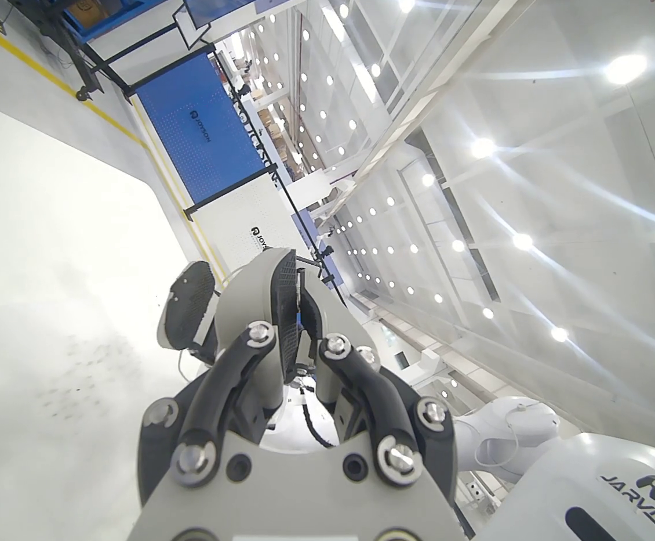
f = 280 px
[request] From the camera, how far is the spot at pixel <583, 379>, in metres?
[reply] It's 3.922 metres away.
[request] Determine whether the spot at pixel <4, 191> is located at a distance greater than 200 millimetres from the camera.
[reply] Yes
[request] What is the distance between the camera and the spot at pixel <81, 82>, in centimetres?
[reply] Approximately 195.5 centimetres.
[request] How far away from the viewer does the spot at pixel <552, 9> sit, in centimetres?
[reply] Depth: 249.7 centimetres.
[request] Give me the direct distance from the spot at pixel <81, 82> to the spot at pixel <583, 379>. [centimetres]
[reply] That's roughly 666.6 centimetres.
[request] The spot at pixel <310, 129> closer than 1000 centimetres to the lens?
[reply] Yes
